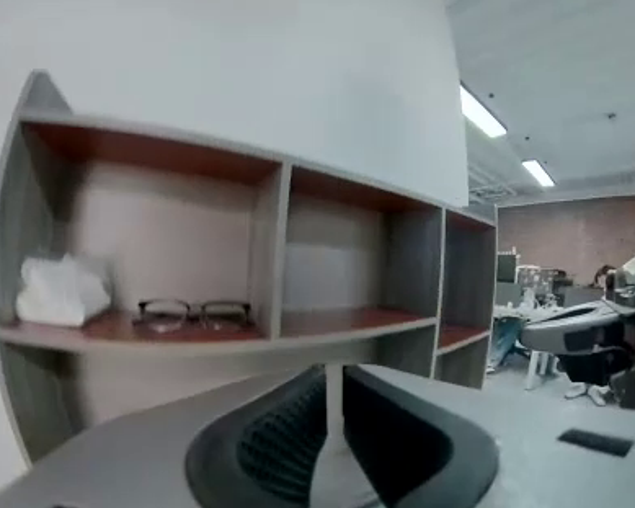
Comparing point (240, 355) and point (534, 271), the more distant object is point (534, 271).
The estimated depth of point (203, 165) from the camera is 0.298 meters.
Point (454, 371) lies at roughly 0.594 meters from the camera.
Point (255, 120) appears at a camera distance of 0.381 meters.
